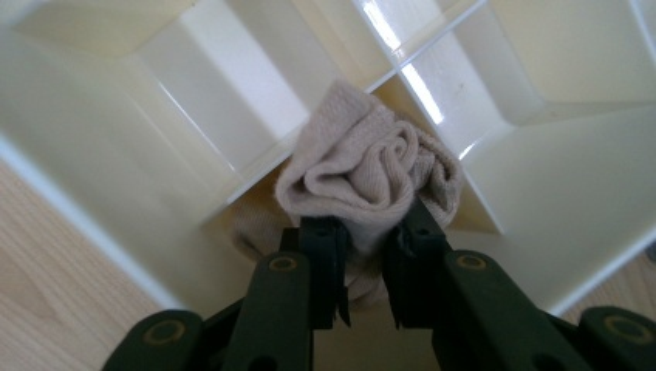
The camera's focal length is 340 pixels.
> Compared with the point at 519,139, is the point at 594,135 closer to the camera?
Yes.
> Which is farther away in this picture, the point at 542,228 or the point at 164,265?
The point at 542,228.
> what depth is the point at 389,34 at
129 mm.
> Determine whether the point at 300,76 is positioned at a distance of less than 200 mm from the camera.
Yes.
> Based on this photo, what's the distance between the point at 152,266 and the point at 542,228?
95 mm.
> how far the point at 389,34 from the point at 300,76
38 mm.
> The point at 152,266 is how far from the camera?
60 mm.
